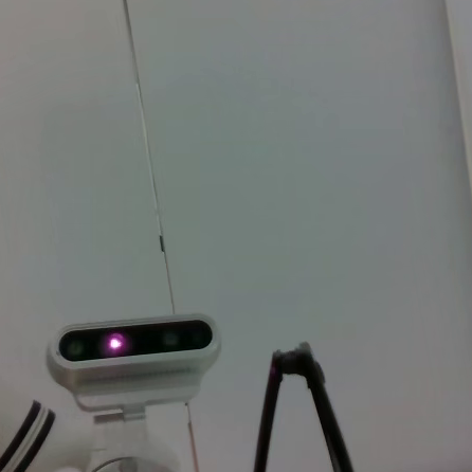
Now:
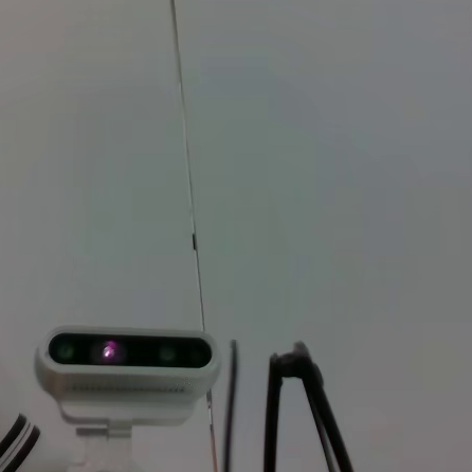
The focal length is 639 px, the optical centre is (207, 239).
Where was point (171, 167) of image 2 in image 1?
[136, 174]
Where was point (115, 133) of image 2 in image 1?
[80, 144]
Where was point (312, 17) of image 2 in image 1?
[261, 25]
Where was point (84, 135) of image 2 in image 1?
[50, 147]
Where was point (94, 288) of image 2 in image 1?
[68, 293]
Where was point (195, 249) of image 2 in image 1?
[163, 250]
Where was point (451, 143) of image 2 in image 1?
[395, 137]
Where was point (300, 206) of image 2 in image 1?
[259, 204]
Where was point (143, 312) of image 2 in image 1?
[117, 313]
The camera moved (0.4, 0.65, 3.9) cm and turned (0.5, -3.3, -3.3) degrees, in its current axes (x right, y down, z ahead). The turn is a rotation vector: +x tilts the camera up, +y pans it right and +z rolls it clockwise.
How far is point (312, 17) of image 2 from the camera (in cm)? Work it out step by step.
Match in image 1: (261, 25)
Lens distortion: small
Without the rotation = (261, 25) rotated by (-0.5, 3.3, 3.3) degrees = (310, 34)
Disparity in y = 34 - 17 = 17 px
Pixels from centre = 34 - 239 = -205 px
Depth = (focal length × move down - pixels from centre × move ahead) / disparity = (639 × 0.65 - (-205) × 3.9) / 17 = (415.35 - (-799.5)) / 17 = 1214.85 / 17 = 71.5 cm
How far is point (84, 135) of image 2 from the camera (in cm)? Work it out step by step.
Match in image 1: (50, 147)
Lens distortion: small
Without the rotation = (50, 147) rotated by (-0.5, 3.3, 3.3) degrees = (94, 146)
Disparity in y = 146 - 135 = 11 px
Pixels from centre = 146 - 239 = -93 px
Depth = (focal length × move down - pixels from centre × move ahead) / disparity = (639 × 0.65 - (-93) × 3.9) / 11 = (415.35 - (-362.7)) / 11 = 778.05 / 11 = 70.7 cm
